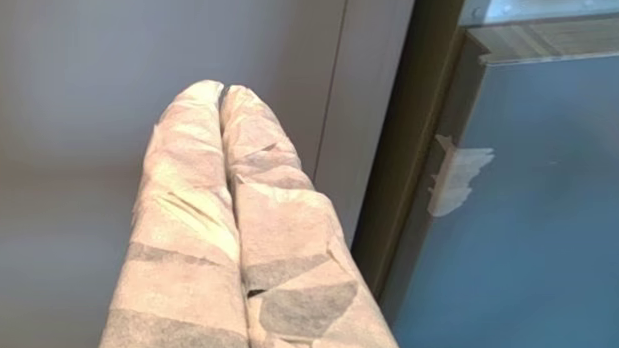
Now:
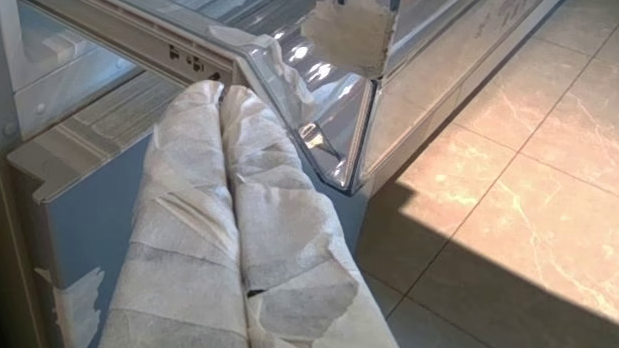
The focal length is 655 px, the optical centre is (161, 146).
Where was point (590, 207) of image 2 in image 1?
out of view
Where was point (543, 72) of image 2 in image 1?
out of view
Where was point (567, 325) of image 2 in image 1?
out of view
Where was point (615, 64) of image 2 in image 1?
out of view
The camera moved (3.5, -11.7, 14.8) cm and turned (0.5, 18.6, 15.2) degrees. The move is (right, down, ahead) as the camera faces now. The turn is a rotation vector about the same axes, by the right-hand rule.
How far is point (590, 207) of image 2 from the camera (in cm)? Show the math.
Same point in image 1: out of view, so can't triangulate
Depth by eye ≈ 148.9 cm
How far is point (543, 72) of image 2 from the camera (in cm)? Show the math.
Same point in image 1: out of view, so can't triangulate
Depth by eye ≈ 184.9 cm
